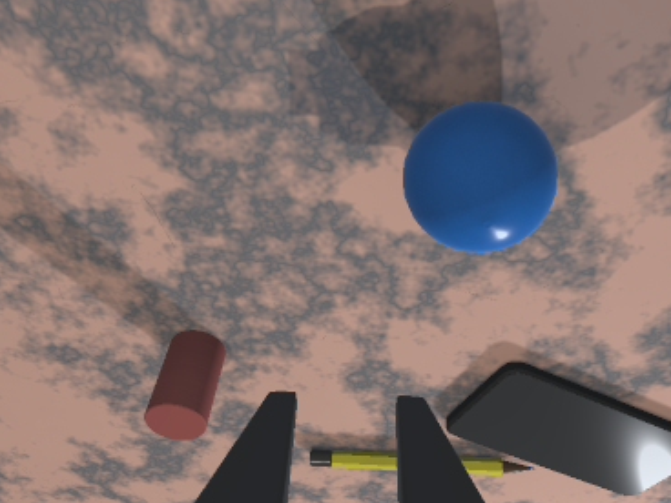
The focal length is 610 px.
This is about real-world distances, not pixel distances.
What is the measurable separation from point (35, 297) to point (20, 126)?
10.8cm

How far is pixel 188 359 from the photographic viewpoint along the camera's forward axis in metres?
0.323

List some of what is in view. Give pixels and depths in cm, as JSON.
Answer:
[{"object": "phone", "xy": [575, 431], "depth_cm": 36.3}, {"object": "cylinder", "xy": [186, 387], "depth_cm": 31.1}, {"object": "ball", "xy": [480, 177], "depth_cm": 20.1}, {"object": "pencil", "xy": [389, 461], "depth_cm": 39.9}]

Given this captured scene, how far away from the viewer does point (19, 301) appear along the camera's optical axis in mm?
333

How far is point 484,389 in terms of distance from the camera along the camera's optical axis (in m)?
0.347

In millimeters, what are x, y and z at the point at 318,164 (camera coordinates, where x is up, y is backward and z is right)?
(37, -263, -8)

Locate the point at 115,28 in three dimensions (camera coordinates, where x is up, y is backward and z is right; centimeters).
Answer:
(8.4, -23.0, -8.3)

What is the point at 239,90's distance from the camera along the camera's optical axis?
0.243 meters

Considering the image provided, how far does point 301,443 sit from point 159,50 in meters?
0.271

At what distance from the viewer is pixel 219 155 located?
26.4 cm

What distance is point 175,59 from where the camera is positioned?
23.6 centimetres

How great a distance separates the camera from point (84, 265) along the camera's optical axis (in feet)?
1.024

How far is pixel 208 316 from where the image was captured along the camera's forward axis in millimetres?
331
